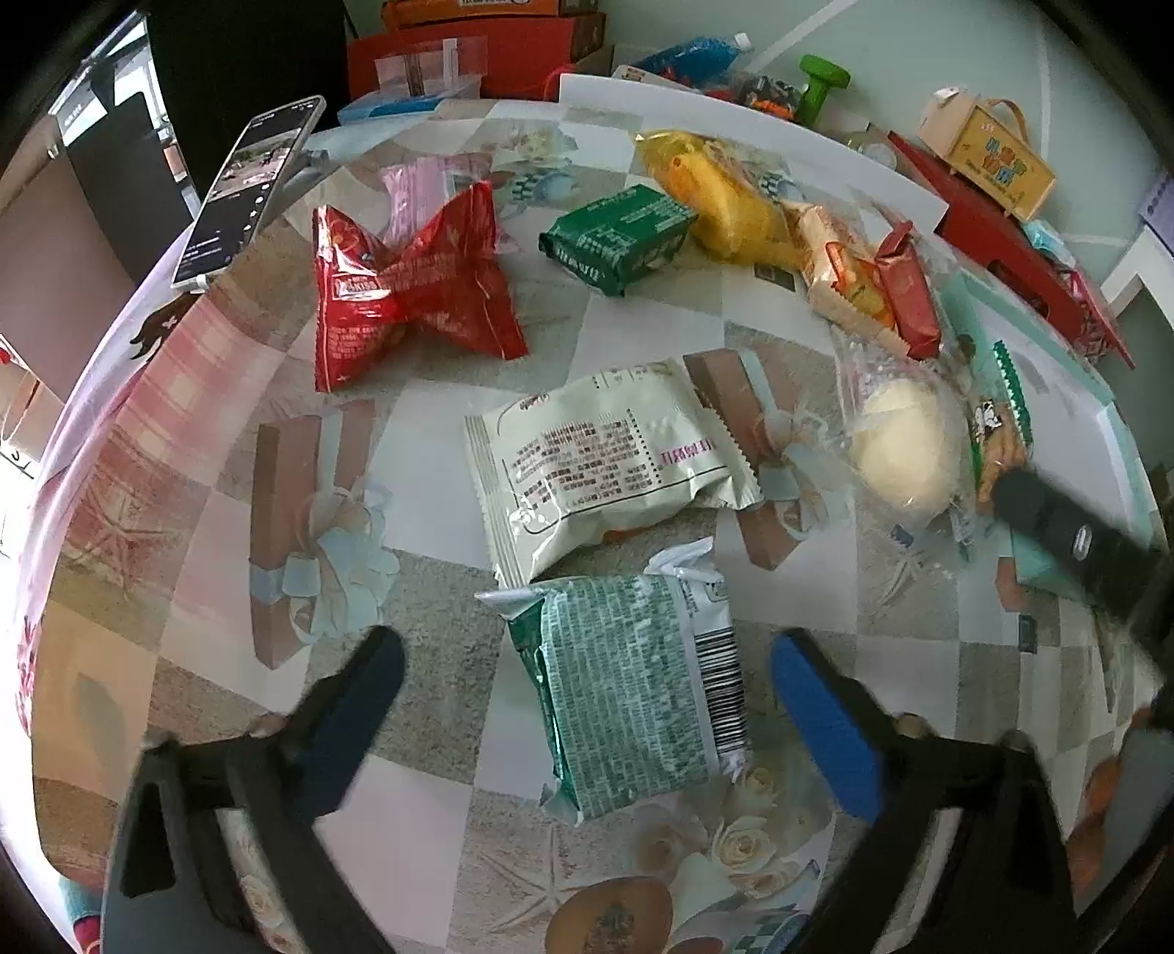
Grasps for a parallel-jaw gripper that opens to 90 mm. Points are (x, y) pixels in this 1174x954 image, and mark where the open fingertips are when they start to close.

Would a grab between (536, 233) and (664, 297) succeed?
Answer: Yes

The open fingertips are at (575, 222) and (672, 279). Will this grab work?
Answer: Yes

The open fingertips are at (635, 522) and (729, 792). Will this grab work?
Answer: Yes

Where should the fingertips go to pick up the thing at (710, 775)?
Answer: [[500, 713], [744, 638]]

